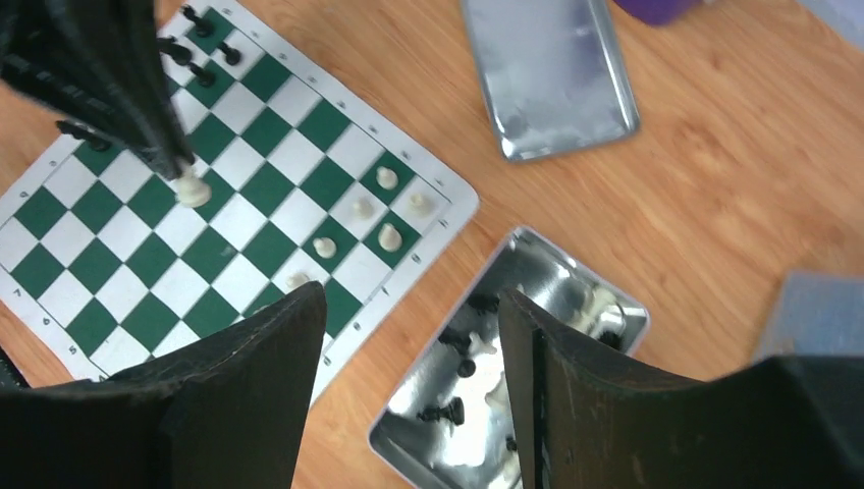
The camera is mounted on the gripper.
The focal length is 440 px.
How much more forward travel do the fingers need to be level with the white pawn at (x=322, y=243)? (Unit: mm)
148 mm

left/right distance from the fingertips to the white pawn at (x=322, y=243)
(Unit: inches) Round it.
3 in left

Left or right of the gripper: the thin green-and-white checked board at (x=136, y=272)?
left

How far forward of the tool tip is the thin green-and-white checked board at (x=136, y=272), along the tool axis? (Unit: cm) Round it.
14 cm

